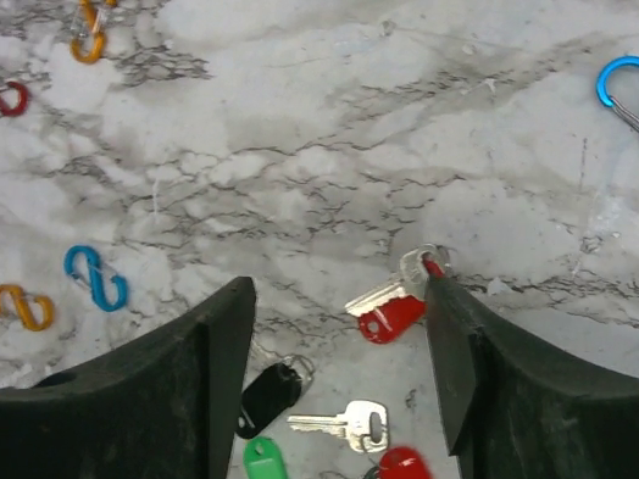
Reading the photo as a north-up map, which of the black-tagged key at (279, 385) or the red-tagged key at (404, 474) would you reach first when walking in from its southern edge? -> the red-tagged key
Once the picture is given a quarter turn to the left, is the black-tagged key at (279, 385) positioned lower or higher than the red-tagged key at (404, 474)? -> lower
